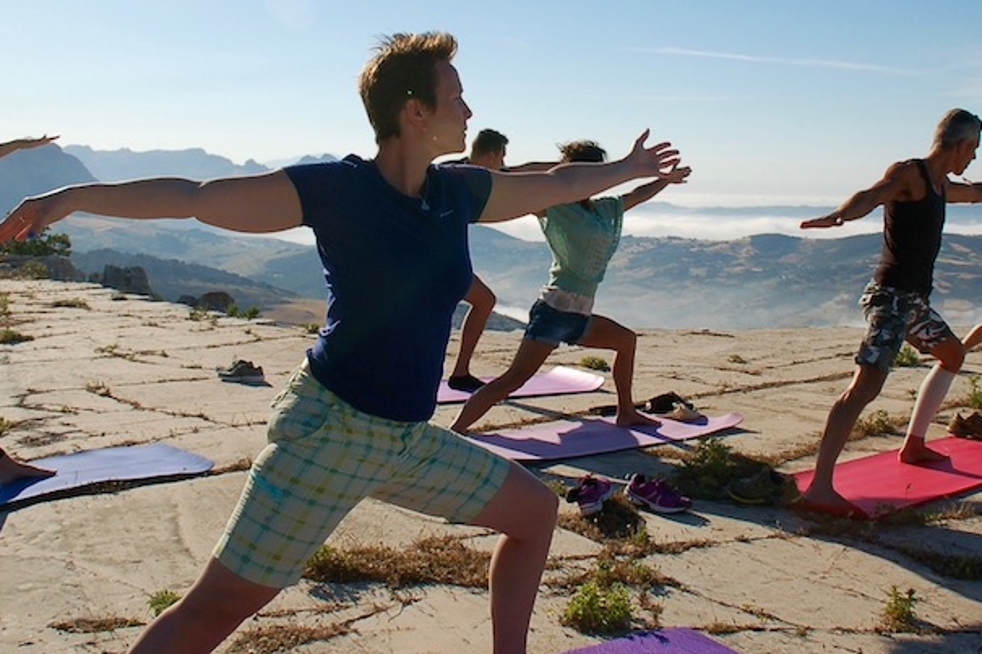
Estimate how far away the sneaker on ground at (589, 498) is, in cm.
507.8
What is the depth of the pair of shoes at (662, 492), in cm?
529.7
